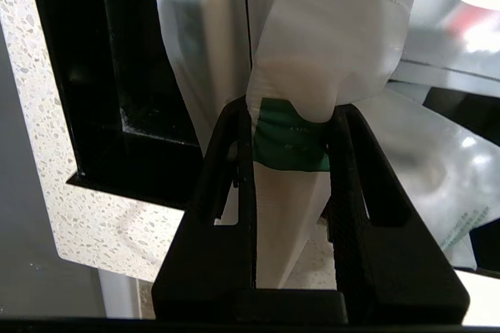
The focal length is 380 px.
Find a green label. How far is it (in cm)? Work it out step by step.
Position in the image: (288, 150)
Opposite edges: (289, 170), (295, 109)
Span in the image = √((295 − 289)² + (170 − 109)²) = 61 px
Actual span ≈ 2.2 cm
Depth = focal length × actual span / span in the image = 380 × 2.2 / 61 = 13.7 cm
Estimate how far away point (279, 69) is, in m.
0.123
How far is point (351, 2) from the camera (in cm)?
12.2
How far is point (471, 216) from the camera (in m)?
0.135
